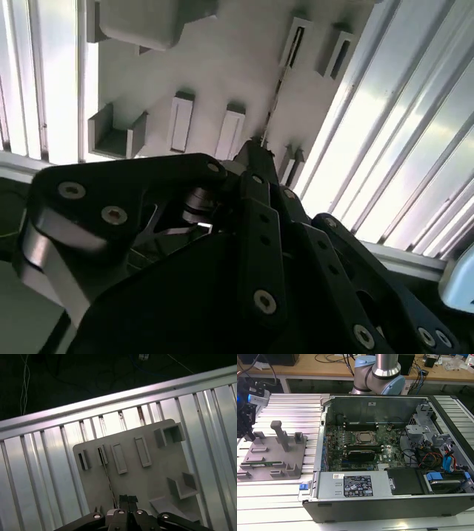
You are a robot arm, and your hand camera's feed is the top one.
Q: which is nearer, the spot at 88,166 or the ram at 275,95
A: the spot at 88,166
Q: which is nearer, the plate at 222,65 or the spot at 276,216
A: the spot at 276,216
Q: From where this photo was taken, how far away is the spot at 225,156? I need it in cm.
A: 28.5 cm
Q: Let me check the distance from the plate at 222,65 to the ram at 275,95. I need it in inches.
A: 2.1 in
